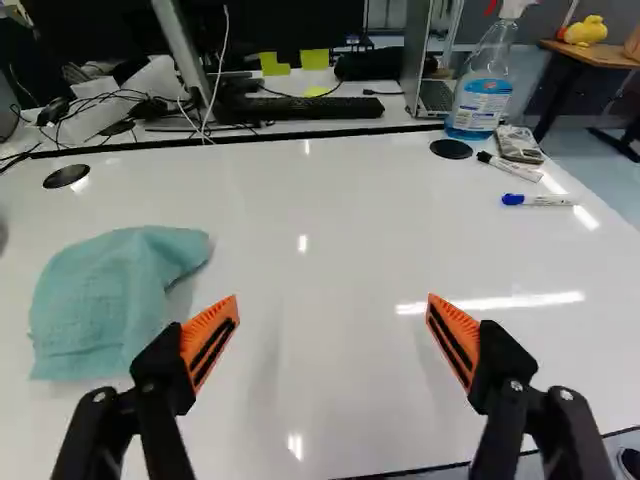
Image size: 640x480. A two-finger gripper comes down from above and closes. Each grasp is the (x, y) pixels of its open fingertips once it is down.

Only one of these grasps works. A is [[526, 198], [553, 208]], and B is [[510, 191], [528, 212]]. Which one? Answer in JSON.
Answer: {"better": "B", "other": "slips"}

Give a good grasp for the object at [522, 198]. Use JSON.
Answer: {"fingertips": [[514, 191], [534, 212]]}

